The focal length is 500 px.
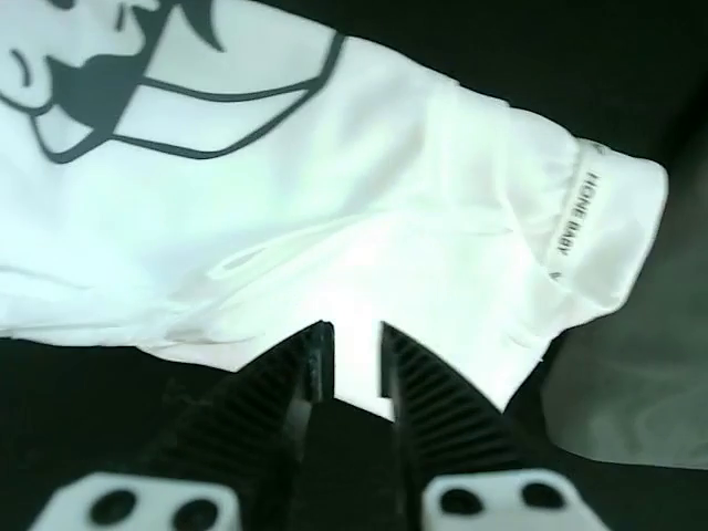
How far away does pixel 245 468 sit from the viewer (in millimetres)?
83

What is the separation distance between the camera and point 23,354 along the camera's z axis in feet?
0.661

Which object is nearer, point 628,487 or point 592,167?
point 592,167

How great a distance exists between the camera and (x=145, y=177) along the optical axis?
173 millimetres

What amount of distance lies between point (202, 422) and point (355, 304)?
0.336ft

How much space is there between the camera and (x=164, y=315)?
19.0cm

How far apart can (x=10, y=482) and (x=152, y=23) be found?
0.210m

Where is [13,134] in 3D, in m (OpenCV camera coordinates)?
(-0.118, -0.044, 0.167)

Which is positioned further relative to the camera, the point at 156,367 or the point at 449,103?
the point at 156,367

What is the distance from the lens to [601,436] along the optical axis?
0.176 metres

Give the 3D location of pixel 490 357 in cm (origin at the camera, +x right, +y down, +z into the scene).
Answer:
(4.9, 3.6, 19.7)

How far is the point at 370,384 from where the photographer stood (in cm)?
20.1

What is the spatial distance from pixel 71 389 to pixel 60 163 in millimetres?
96

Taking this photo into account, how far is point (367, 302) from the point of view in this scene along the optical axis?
0.626 feet

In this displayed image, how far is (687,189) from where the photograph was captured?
0.164 m

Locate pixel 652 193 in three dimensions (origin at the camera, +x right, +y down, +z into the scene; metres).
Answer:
(0.096, -0.024, 0.168)

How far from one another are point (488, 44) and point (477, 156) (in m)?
0.035

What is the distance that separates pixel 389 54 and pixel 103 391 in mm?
174

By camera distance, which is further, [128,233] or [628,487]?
[628,487]

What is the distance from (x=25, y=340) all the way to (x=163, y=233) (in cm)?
7.8

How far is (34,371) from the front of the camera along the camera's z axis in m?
0.204
